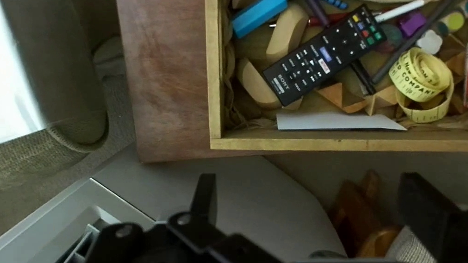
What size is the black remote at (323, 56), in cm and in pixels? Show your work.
True span ≈ 12.9 cm
Edge pixels: (273, 90), (376, 22)
Span in pixels = √((376 - 273)² + (90 - 22)²) = 123 px
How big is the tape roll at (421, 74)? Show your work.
True span ≈ 8.7 cm
Edge pixels: (412, 48), (435, 120)
Span in pixels = √((435 - 412)² + (120 - 48)²) = 76 px
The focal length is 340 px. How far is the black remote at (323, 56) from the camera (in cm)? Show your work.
Depth = focal length · true span / span in pixels = 340 · 12.9 / 123 = 35.7 cm
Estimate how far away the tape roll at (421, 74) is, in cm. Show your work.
Depth = focal length · true span / span in pixels = 340 · 8.7 / 76 = 38.9 cm
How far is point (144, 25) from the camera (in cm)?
40.6
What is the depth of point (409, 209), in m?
0.151
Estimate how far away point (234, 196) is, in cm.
56.8
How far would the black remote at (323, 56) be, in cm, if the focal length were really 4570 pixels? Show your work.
Depth = focal length · true span / span in pixels = 4570 · 12.9 / 123 = 479.3 cm
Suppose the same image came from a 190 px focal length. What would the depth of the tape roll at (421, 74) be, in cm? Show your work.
Depth = focal length · true span / span in pixels = 190 · 8.7 / 76 = 21.7 cm
